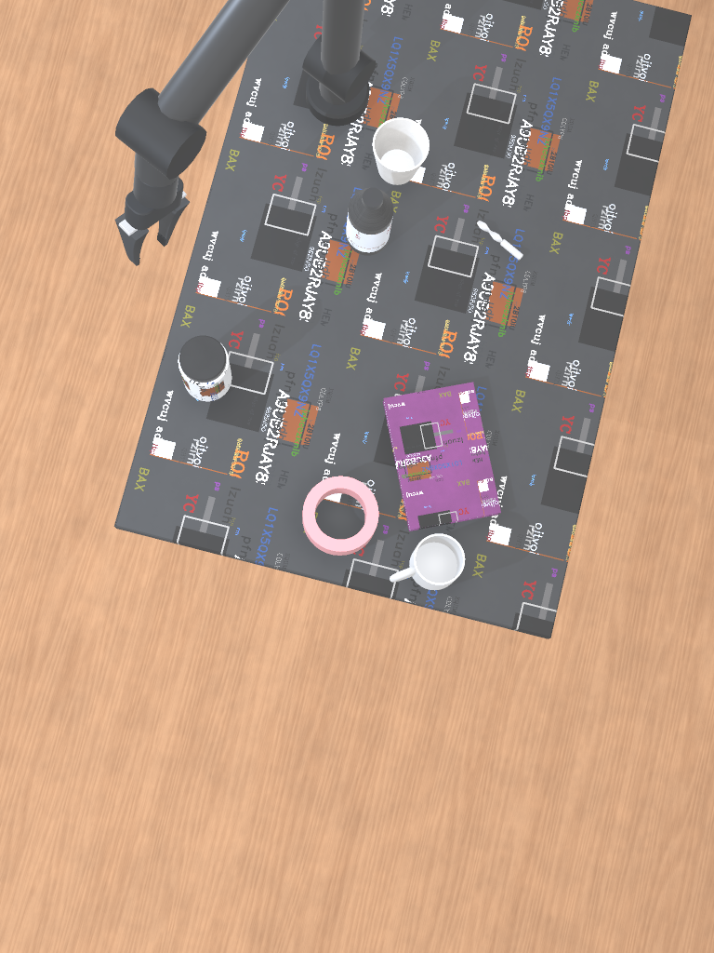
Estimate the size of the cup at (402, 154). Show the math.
Actual span ≈ 9.4 cm
Edge pixels: (394, 118), (409, 179)
Apparent span = √((409 − 394)² + (179 − 118)²) = 63 px
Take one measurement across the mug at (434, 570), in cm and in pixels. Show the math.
Actual span ≈ 7.2 cm
Edge pixels: (413, 552), (450, 583)
Apparent span = √((450 − 413)² + (583 − 552)²) = 48 px
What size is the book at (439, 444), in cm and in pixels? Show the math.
Actual span ≈ 20.4 cm
Edge pixels: (428, 390), (455, 522)
Apparent span = √((455 − 428)² + (522 − 390)²) = 135 px
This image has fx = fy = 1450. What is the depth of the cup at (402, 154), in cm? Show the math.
Depth = focal length × actual span / apparent span = 1450 × 9.4 / 63 = 216.3 cm
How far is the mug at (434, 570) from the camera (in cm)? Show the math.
Depth = focal length × actual span / apparent span = 1450 × 7.2 / 48 = 217.5 cm
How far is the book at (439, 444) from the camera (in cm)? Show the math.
Depth = focal length × actual span / apparent span = 1450 × 20.4 / 135 = 219.1 cm
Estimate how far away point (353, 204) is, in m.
2.119
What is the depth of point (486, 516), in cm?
217.1
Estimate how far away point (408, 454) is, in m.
2.164
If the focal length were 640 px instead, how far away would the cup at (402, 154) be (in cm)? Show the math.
Depth = focal length × actual span / apparent span = 640 × 9.4 / 63 = 95.5 cm
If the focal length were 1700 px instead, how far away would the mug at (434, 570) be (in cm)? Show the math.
Depth = focal length × actual span / apparent span = 1700 × 7.2 / 48 = 255.0 cm
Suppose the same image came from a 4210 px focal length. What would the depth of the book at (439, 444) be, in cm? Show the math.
Depth = focal length × actual span / apparent span = 4210 × 20.4 / 135 = 636.2 cm
